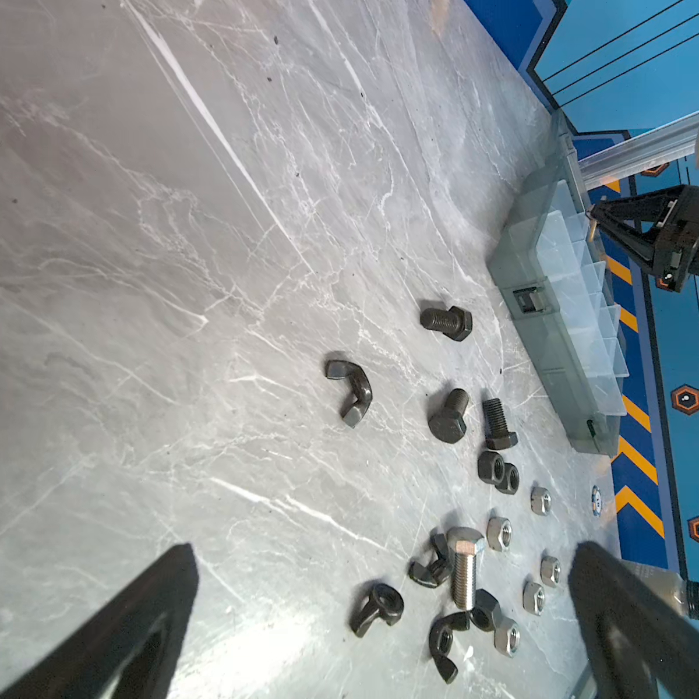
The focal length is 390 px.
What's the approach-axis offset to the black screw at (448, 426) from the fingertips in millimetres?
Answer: 168 millimetres
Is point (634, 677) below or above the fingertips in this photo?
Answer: Below
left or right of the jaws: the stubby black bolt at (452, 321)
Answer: Right
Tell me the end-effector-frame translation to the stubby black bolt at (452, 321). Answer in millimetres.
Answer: 55 millimetres to the right, 34 millimetres down and 215 millimetres forward
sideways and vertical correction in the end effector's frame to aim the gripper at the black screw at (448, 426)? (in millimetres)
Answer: 49 millimetres to the right and 91 millimetres down
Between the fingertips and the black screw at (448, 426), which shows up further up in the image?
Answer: The black screw at (448, 426)
